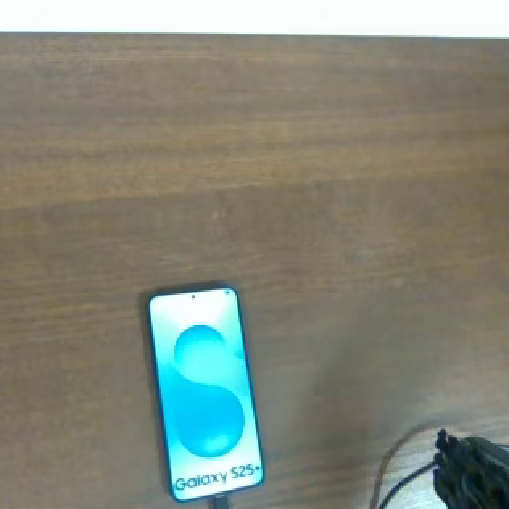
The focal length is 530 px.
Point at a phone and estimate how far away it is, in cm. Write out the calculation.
Position in the image: (208, 416)
Edge pixels: (192, 291), (219, 493)
Apparent size = sqrt((219 - 192)^2 + (493 - 291)^2) = 204 px
Physical size ≈ 15.8 cm
Depth = focal length * physical size / apparent size = 530 * 15.8 / 204 = 41.0 cm
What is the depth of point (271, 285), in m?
0.45
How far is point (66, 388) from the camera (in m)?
0.39
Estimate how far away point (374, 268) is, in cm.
48.2
